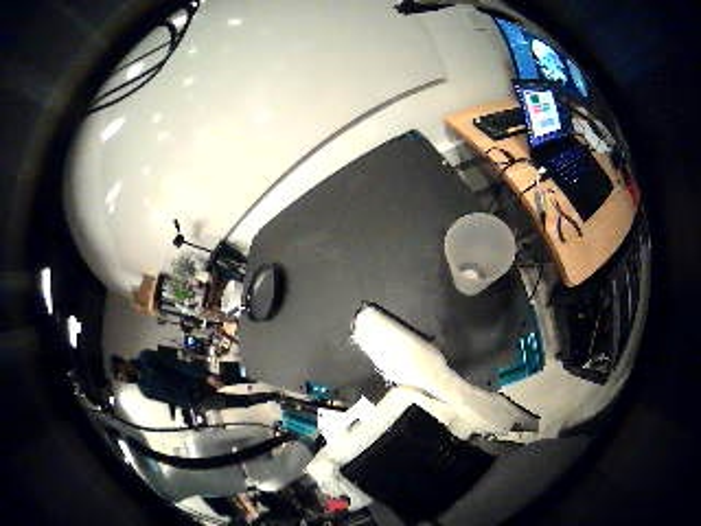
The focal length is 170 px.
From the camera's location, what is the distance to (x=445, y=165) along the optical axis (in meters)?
0.418

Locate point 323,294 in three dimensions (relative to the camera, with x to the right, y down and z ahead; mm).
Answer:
(-79, 112, 519)

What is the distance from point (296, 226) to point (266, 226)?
38.7cm

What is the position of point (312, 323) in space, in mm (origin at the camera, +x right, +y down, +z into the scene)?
(-114, 203, 502)

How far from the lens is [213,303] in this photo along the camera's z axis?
1.271m

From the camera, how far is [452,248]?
0.718 ft

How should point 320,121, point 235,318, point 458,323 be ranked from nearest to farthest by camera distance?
point 458,323
point 320,121
point 235,318

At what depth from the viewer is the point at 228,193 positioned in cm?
78.5

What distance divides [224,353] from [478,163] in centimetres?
443.4

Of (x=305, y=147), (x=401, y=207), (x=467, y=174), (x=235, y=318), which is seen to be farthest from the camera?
(x=235, y=318)

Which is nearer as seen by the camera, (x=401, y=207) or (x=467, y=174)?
(x=401, y=207)

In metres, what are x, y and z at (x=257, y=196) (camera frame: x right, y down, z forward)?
(-0.519, -0.363, 0.846)

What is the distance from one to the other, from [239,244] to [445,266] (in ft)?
4.655

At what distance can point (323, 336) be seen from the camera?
1.511 ft

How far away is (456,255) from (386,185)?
0.375 m

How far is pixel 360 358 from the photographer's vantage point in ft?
1.232

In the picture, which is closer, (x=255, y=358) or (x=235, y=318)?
(x=255, y=358)

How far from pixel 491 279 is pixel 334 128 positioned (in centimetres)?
75.4

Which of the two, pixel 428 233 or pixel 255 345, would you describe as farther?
pixel 255 345

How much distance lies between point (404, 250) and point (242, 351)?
86.9 centimetres

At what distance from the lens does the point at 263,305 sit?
68.2cm

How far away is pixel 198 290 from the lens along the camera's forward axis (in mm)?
1238

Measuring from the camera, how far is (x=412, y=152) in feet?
1.688
